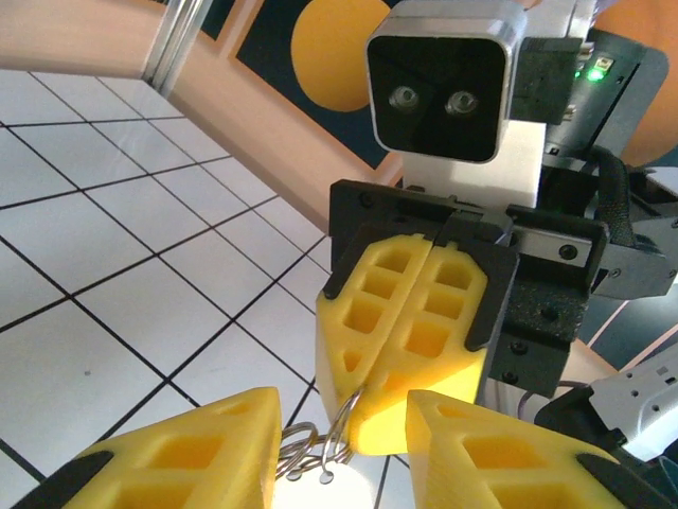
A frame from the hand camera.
Q1. Tell me how much farther the gripper must advance to line up with the small light @ 594,74. Measure in mm.
A1. about 128 mm

Q2. Which way is the small light @ 594,74, left or right of the gripper jaws?
A2. right

Q3. Where is the small light @ 594,74 vertically relative to where my hand is pointing, in the wrist camera image, in mm?
A3. up: 63 mm

